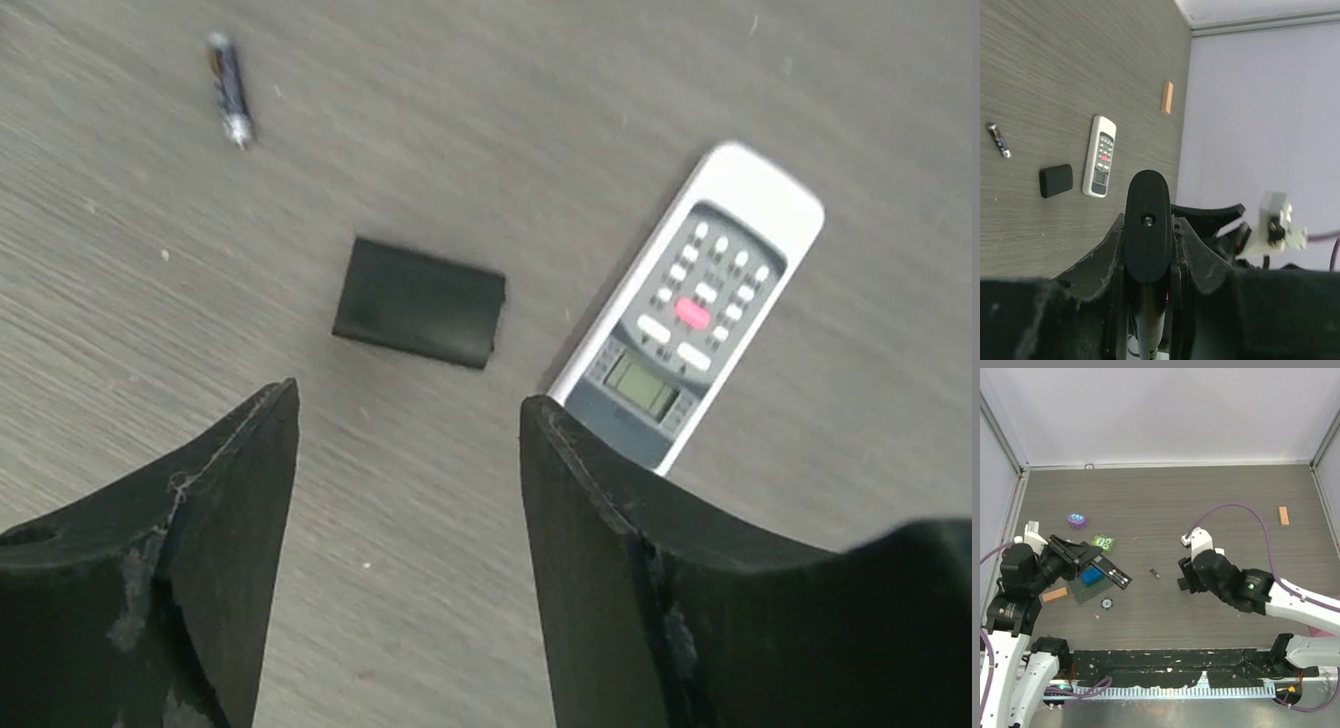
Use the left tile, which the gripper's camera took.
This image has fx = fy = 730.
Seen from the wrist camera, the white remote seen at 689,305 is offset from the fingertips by 0.106 m right.
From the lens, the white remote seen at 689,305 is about 0.280 m away.
